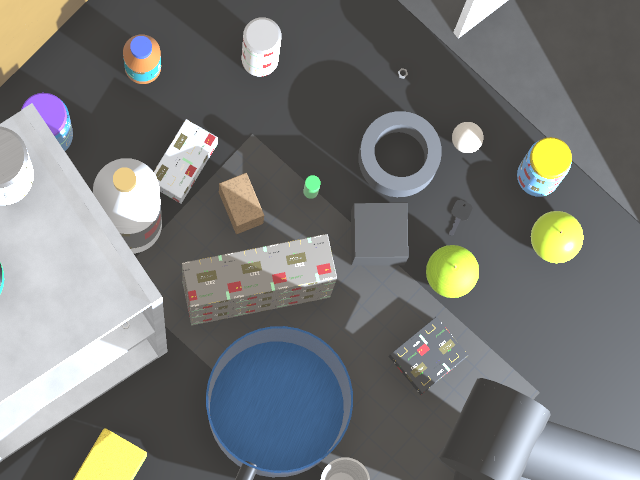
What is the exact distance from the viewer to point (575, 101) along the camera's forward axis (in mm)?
4258

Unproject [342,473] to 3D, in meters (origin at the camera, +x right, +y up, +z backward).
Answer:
(0.031, -0.326, -3.297)

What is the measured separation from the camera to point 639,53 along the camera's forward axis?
168.51 inches

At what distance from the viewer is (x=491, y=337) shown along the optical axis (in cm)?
334.7

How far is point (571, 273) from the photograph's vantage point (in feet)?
11.055

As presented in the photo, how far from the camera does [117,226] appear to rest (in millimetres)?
3144

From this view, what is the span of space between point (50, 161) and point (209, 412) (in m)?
0.510

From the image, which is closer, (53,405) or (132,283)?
(132,283)

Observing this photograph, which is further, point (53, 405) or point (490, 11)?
point (490, 11)

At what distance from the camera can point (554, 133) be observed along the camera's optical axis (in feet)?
13.929

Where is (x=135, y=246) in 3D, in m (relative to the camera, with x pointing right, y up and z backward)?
(-0.257, -0.009, -3.288)

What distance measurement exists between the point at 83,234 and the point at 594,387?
2.862 feet

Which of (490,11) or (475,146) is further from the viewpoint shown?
(490,11)

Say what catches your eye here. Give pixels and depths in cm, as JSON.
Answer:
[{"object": "bottle", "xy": [142, 59], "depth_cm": 329.4}, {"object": "box", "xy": [184, 160], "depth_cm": 332.9}]

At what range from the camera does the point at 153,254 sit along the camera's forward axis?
3342mm

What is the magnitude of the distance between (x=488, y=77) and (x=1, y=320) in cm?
165.1

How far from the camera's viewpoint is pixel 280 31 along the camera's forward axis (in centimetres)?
327.6

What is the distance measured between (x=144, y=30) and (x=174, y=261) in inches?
13.41
